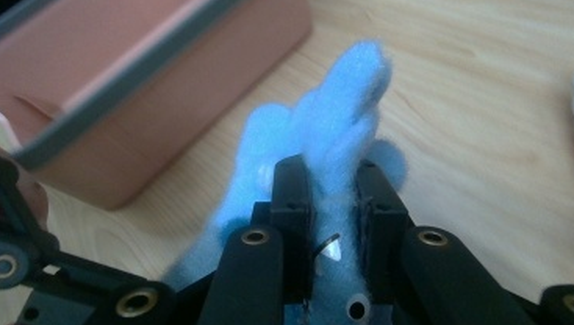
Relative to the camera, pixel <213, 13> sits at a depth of 224 mm.
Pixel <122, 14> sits 357 mm from the camera.
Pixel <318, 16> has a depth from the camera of 321 mm.
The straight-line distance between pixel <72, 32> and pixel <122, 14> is 52 mm.
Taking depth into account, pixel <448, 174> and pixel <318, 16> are 198 mm apart.
